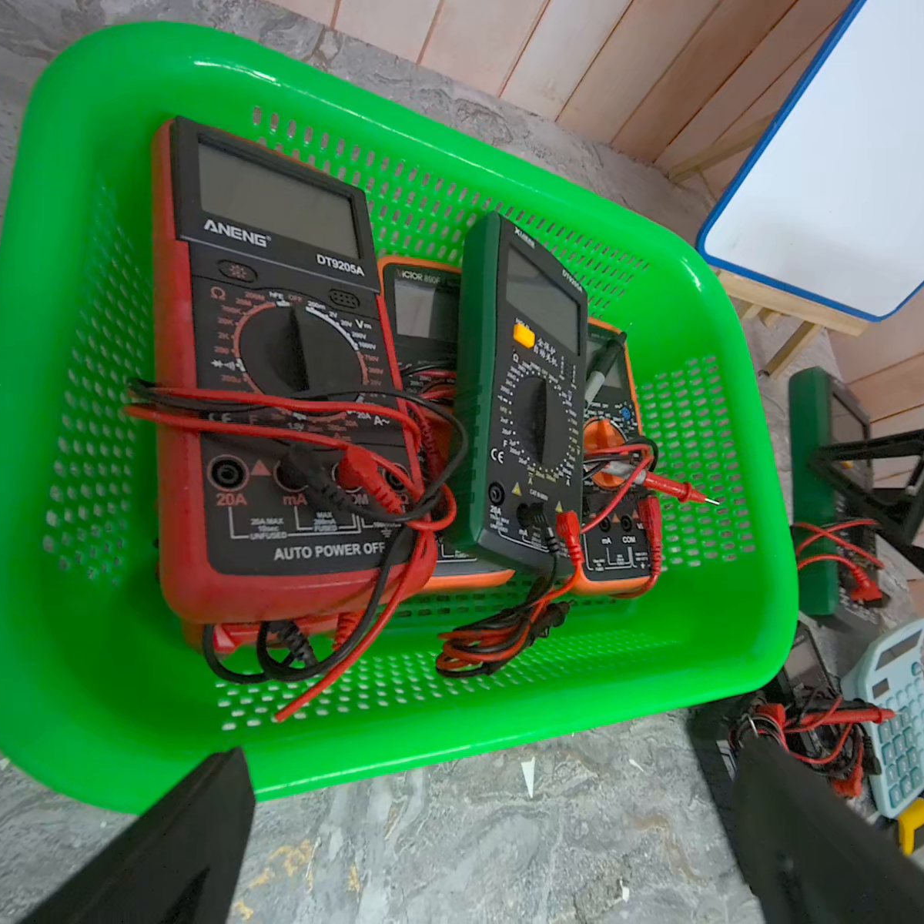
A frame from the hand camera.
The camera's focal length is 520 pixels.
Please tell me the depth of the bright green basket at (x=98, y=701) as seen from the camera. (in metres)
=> 0.143 m
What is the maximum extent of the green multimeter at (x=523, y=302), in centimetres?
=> 16.6 cm
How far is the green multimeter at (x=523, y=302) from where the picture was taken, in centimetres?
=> 26.7 cm
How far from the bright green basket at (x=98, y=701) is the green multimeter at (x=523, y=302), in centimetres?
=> 22.6 cm
